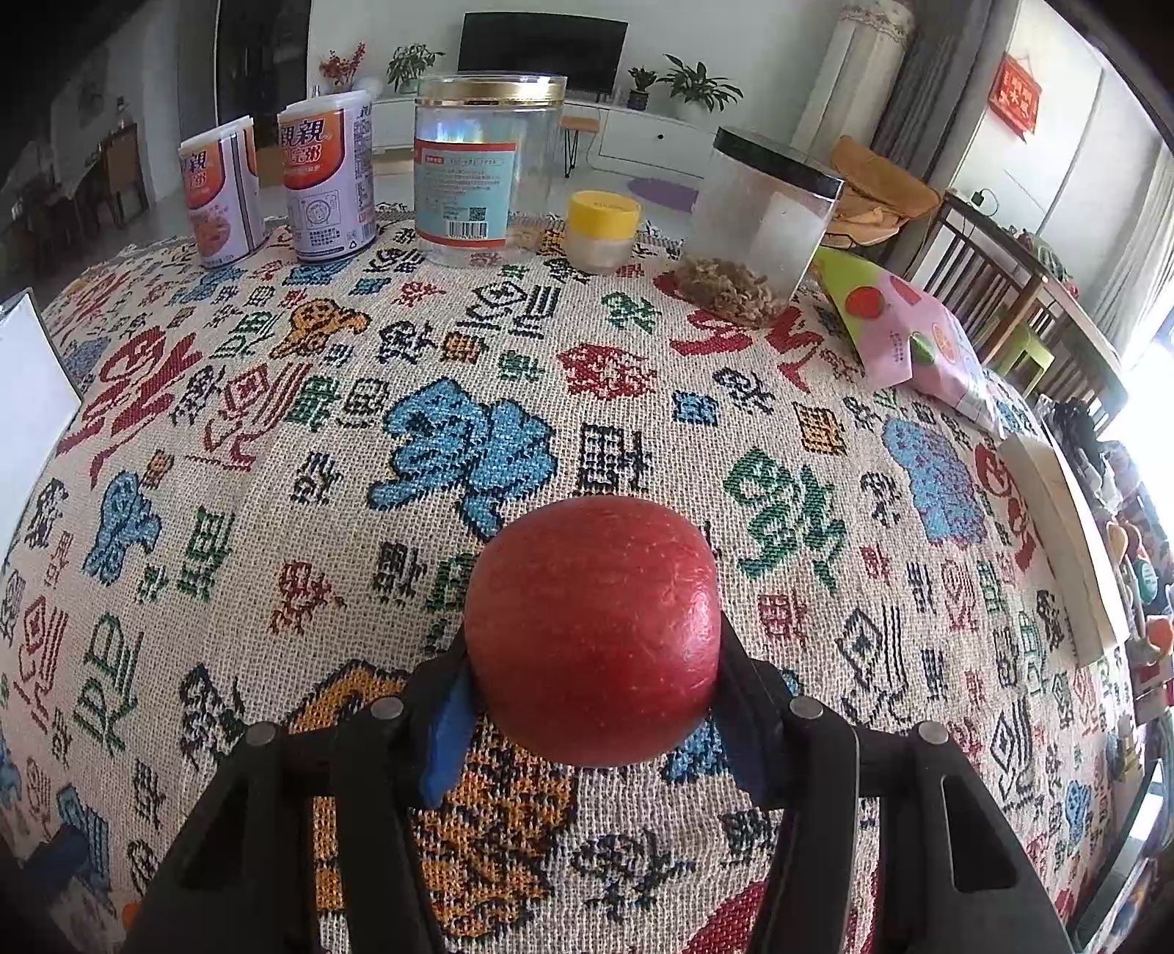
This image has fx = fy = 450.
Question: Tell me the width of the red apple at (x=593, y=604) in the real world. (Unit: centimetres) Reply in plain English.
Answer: In reality, the red apple at (x=593, y=604) is 5.3 centimetres wide.

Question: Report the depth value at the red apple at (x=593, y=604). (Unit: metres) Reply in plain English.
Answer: In this image, the depth of the red apple at (x=593, y=604) is roughly 0.082 metres.

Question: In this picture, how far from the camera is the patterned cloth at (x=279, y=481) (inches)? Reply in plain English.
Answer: The camera is separated from the patterned cloth at (x=279, y=481) by 5.7 inches.

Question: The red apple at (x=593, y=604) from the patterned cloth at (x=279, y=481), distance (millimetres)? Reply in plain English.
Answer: The segment joining the red apple at (x=593, y=604) and the patterned cloth at (x=279, y=481) has a length of 141 millimetres.

